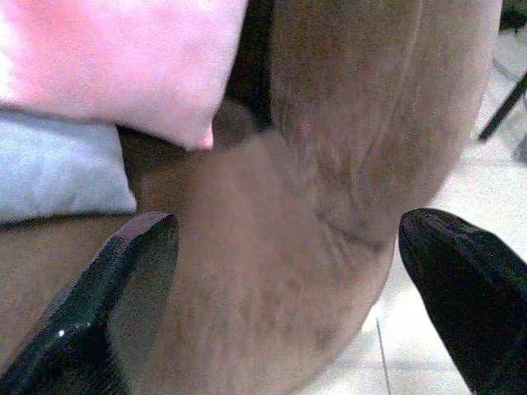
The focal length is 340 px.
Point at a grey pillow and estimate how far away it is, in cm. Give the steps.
Location: (61, 166)
Edges: (68, 120), (68, 214)
Apparent size = 214 - 120 = 94 px
True size: about 10.0 cm
Distance = focal length * true size / apparent size = 340 * 10.0 / 94 = 36.2 cm
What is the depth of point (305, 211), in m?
0.45
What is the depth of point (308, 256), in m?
0.41
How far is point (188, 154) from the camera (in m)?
0.47
